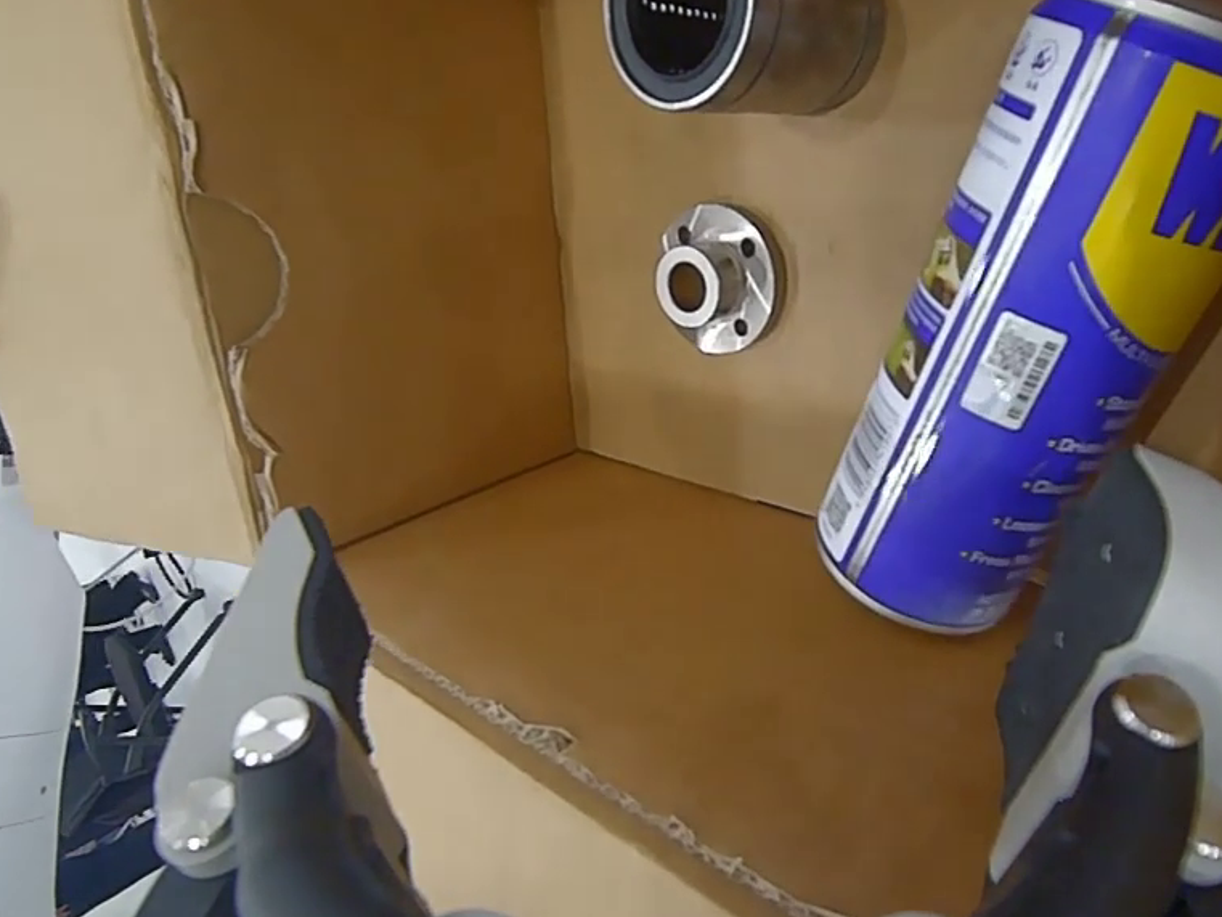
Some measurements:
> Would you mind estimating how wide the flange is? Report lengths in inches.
1.7 inches.
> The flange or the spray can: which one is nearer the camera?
The spray can.
